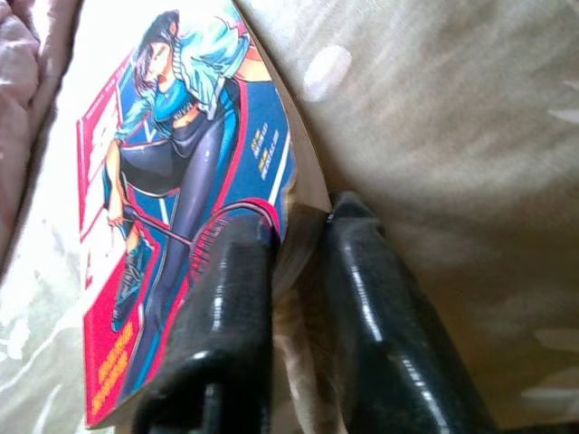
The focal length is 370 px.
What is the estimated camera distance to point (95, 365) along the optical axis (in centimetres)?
17.8

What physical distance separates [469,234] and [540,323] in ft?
0.084

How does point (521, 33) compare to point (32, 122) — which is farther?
point (32, 122)

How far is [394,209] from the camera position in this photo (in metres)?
0.100

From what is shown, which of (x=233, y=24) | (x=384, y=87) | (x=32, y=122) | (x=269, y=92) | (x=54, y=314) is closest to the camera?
(x=384, y=87)

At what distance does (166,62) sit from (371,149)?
15.5 centimetres

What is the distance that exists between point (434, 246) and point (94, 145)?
0.825ft

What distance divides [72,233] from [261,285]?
0.767ft

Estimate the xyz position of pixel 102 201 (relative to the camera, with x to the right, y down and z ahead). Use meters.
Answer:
(-0.114, -0.009, 0.226)

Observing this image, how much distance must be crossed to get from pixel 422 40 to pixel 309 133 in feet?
0.145

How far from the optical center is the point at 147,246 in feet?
0.568

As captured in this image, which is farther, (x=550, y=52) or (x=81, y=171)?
(x=81, y=171)

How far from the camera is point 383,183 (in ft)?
0.336

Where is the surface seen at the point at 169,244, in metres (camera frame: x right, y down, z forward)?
(-0.051, 0.013, 0.159)

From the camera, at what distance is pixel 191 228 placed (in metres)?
0.149

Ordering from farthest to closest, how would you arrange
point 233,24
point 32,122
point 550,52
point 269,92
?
point 32,122, point 233,24, point 269,92, point 550,52

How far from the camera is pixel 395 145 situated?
10.2 cm

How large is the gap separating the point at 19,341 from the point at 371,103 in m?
0.285

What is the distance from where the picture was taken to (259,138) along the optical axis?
131 mm

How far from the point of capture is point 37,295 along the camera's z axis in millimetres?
260

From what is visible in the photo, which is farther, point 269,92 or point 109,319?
point 109,319

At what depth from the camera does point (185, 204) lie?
157 millimetres

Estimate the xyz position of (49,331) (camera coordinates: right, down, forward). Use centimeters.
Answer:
(-15.1, 7.5, 23.2)
